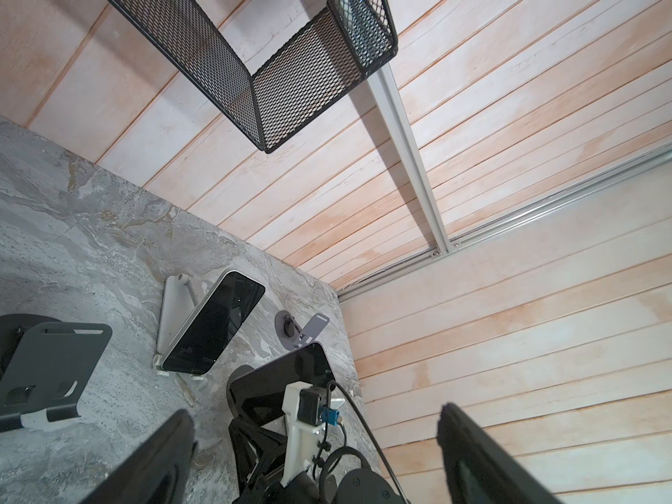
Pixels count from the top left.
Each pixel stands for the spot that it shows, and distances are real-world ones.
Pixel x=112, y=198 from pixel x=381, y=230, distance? Approximately 579 mm.
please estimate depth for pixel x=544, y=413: Approximately 713 mm.
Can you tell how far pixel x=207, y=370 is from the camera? Approximately 375 mm.
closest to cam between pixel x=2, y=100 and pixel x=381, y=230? Pixel x=2, y=100.
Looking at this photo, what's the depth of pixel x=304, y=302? Approximately 738 mm.
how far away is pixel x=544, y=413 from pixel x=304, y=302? Approximately 636 mm.
